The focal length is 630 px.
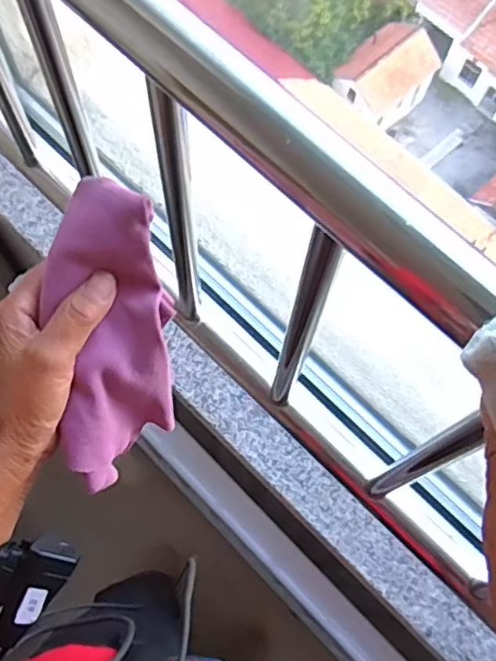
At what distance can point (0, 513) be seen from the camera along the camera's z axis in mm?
357

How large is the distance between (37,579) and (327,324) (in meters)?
0.54

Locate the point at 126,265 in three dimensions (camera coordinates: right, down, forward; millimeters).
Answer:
(-68, -36, 352)

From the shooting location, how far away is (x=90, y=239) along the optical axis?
0.34 m

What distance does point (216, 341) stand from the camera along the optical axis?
25.60 inches

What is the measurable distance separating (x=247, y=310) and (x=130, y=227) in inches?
15.68

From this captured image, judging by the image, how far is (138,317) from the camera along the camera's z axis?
1.183 feet

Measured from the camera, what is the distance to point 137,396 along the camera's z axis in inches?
14.90

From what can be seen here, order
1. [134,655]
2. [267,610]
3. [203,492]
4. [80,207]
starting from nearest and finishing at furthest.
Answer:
[80,207] → [134,655] → [203,492] → [267,610]

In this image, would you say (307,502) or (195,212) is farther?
(195,212)

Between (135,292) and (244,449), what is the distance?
40.3cm

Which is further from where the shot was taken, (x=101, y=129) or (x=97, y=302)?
(x=101, y=129)

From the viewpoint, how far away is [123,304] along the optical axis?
364mm

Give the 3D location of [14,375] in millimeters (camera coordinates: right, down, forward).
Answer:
(-130, 25, 345)

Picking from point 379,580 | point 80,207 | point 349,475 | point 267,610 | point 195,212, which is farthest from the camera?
point 267,610

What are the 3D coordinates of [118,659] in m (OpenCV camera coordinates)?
(-0.097, 0.247, 0.448)

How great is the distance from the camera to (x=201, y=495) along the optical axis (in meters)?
1.16

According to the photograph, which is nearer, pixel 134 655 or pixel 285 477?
pixel 134 655

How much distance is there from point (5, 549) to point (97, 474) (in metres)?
0.07

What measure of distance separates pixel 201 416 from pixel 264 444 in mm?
82

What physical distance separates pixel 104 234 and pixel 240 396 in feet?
1.44

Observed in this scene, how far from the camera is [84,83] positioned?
0.91m

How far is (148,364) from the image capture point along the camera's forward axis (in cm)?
36.9
